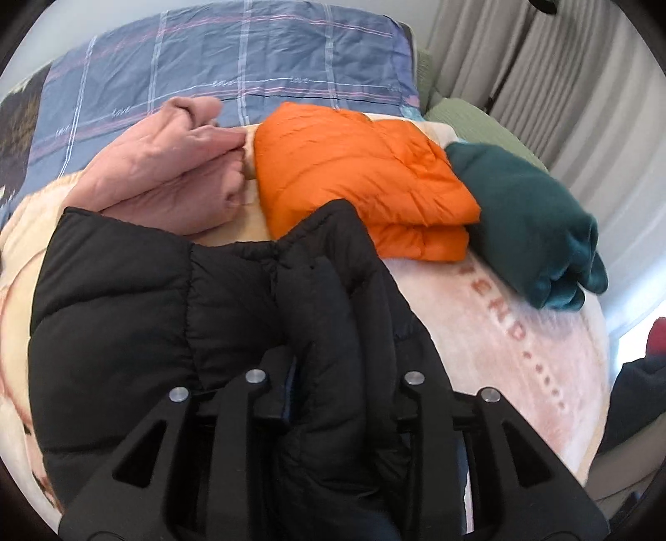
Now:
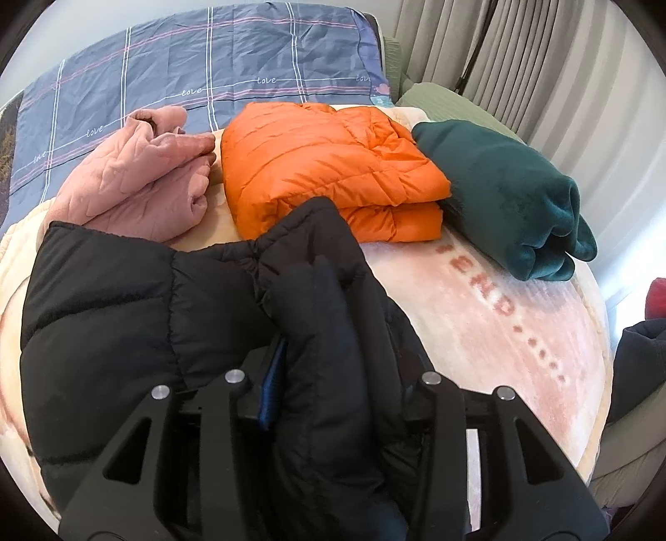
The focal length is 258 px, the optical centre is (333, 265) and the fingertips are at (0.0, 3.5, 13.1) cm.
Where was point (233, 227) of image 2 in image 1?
[265, 228]
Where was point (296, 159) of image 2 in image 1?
[338, 169]
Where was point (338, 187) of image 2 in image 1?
[378, 202]
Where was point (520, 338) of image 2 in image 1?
[528, 364]
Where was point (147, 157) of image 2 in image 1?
[185, 148]
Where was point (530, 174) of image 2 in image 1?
[554, 207]
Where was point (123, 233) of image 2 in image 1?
[143, 222]
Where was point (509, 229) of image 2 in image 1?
[528, 258]
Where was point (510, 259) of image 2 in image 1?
[527, 287]
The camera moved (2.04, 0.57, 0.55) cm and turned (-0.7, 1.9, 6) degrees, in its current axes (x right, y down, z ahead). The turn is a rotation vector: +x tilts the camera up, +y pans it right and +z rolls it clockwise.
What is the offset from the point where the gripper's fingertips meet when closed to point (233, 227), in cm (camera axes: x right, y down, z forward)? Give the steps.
Match in image 1: (265, 228)
Lens distortion: too large to triangulate
Depth by eye ≈ 25.9 cm
Right of the camera ≈ -10.7 cm
Down from the camera ≈ -4.1 cm
From the fingertips = (right, down, depth) − fingertips = (-10.7, -4.1, 25.9) − (0.0, 3.5, 13.1) = (-10.7, -7.6, 12.8) cm
Between the fingers? no
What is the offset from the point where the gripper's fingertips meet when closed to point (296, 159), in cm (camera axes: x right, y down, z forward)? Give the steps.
Match in image 1: (338, 169)
Lens distortion: too large to triangulate
Depth by eye ≈ 21.2 cm
Right of the camera ≈ -3.2 cm
Down from the camera ≈ -9.4 cm
From the fingertips = (right, down, depth) − fingertips = (-3.2, -9.4, 21.2) − (0.0, 3.5, 13.1) = (-3.2, -12.9, 8.1) cm
Between the fingers? no
